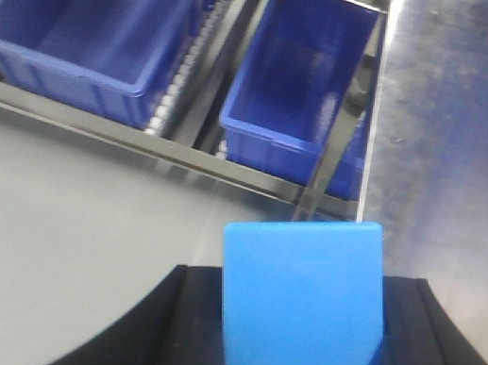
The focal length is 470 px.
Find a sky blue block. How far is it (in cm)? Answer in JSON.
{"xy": [304, 282], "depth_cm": 10.1}
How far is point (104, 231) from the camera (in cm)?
113.8
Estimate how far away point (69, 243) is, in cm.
110.1
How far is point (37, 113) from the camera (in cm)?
107.2
